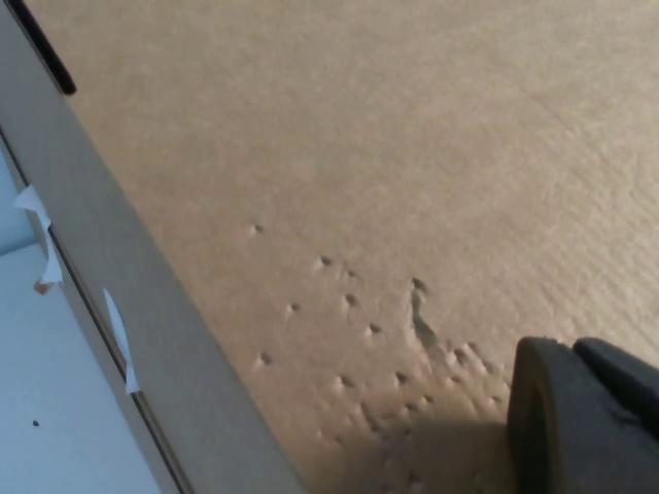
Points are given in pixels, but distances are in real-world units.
<question>The spot at x=54, y=387 from the spot at x=41, y=474, distance?</question>
<answer>Approximately 6.0 cm.</answer>
<question>The spot at x=491, y=191 from the spot at x=313, y=164, distance?</question>
<answer>Approximately 4.2 cm.</answer>
<question>The spot at x=546, y=145 from the spot at x=519, y=156, distance?</question>
<answer>Approximately 1.0 cm.</answer>
<question>Is it more than 70 cm from the camera to the spot at x=41, y=474? (yes/no)</question>
<answer>No</answer>
<question>For this image, determine the depth of the spot at x=546, y=145.</question>
<answer>Approximately 17.0 cm.</answer>
<question>How far off is the spot at x=57, y=478 from whoever took this picture?</question>
<answer>It's roughly 39.7 cm from the lens.</answer>
<question>Camera-to-spot at x=491, y=191 range?</question>
<answer>Maybe 14.7 cm.</answer>
